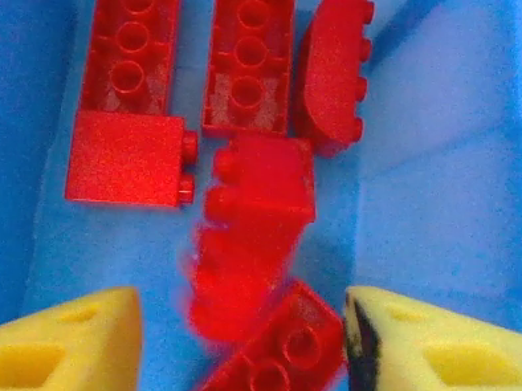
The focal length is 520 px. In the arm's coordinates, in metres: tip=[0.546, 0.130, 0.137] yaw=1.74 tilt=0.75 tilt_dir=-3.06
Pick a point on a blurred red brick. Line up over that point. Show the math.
Blurred red brick: at (239, 279)
Going straight down, the gripper lands at: (224, 299)
Offset right in the picture: about 0.004 m
Offset up in the picture: about 0.006 m
Picture right, in the arm's axes = (cos(yaw), sin(yaw)) = (cos(1.74), sin(1.74)) = (-0.168, 0.986)
Picture up, in the arm's axes = (-sin(yaw), cos(yaw)) = (-0.986, -0.168)
Move = offset right * picture right + offset up * picture up = 0.004 * (-0.168, 0.986) + 0.006 * (-0.986, -0.168) = (-0.007, 0.003) m
Target = tip + move = (0.546, 0.130) + (-0.007, 0.003) = (0.539, 0.133) m
Distance to move = sqrt((-0.007)^2 + 0.003^2) = 0.008 m
Lined up before moving (within 0.02 m)? 0.008 < 0.02, so yes
